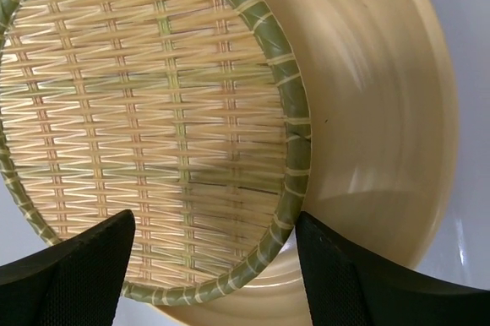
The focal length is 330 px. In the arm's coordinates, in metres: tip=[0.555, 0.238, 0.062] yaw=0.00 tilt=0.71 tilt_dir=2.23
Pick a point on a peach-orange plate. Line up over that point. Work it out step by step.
Peach-orange plate: at (365, 35)
Spot straight below the gripper: (215, 217)
Error right in the picture ≈ 0.050 m
Error up in the picture ≈ 0.077 m
Picture right, in the arm's axes = (cos(yaw), sin(yaw)) = (cos(0.00), sin(0.00)) = (1.000, 0.000)
Picture up, in the arm's axes = (-sin(yaw), cos(yaw)) = (0.000, 1.000)
Move = error right × picture right + error up × picture up = 0.050 × (1.000, 0.000) + 0.077 × (0.000, 1.000) = (0.050, 0.077) m
New position = tip + move = (0.555, 0.238) + (0.050, 0.077) = (0.605, 0.315) m
Length of the move = √(0.050² + 0.077²) = 0.092 m
Lined up already (within 0.02 m)? 0.092 ≥ 0.02, so no
